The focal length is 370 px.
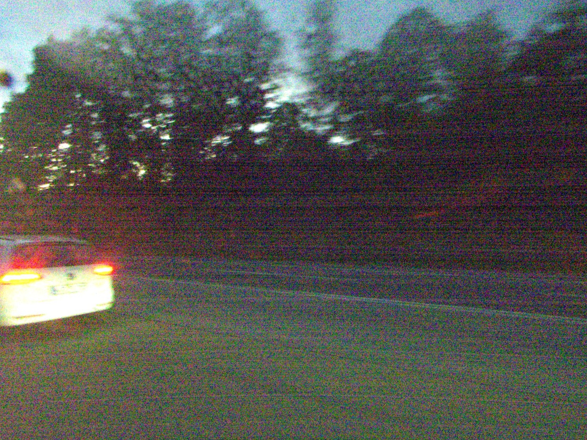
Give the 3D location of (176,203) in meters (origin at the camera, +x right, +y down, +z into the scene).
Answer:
(-11.70, -1.61, 36.91)

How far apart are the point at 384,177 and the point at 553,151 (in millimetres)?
11569

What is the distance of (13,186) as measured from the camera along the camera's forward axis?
2307 inches

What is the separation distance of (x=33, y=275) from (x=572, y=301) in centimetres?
1050

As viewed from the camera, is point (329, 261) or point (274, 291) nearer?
point (274, 291)

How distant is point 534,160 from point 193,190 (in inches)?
1305

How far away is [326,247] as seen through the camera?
21106 mm

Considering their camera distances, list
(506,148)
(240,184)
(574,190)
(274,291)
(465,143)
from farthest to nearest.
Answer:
(240,184) → (465,143) → (506,148) → (574,190) → (274,291)

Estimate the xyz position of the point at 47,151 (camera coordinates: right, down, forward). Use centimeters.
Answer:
(-3420, -919, 5111)

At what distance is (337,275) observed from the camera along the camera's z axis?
13652 millimetres

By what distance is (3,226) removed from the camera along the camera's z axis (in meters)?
48.8

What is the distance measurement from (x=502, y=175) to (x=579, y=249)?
5.85 m

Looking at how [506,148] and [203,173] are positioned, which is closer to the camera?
[506,148]

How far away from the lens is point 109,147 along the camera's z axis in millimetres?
43072

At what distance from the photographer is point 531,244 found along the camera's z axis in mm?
18785

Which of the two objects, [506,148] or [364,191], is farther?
[364,191]

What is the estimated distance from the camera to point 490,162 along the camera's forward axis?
26.1m

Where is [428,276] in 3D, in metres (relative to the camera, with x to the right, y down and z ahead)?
(4.90, 1.97, 13.51)

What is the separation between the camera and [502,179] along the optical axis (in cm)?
2164

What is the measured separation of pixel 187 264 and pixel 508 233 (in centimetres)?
1679

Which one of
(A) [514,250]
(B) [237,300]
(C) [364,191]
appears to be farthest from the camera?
(C) [364,191]

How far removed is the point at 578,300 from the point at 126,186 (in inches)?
1891

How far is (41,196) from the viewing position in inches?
2238
